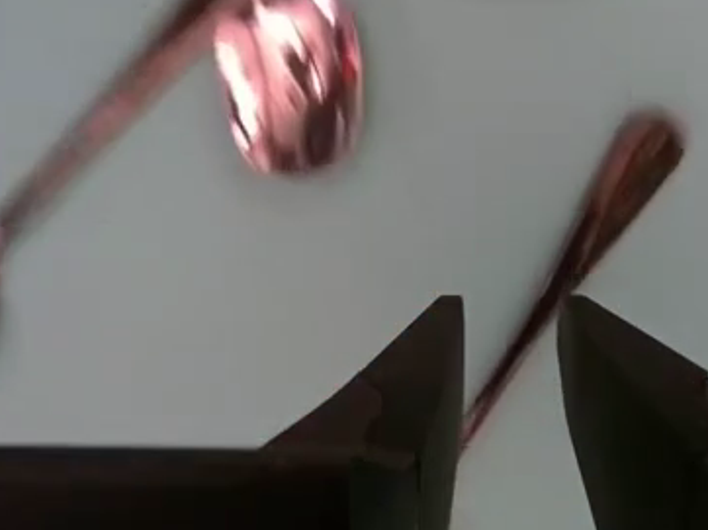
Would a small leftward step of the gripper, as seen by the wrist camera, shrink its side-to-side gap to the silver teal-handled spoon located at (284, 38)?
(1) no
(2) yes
2
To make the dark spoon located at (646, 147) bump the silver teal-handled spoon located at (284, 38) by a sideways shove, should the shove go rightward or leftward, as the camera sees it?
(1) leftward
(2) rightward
1
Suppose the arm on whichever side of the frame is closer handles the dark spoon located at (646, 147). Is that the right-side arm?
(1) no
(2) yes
2
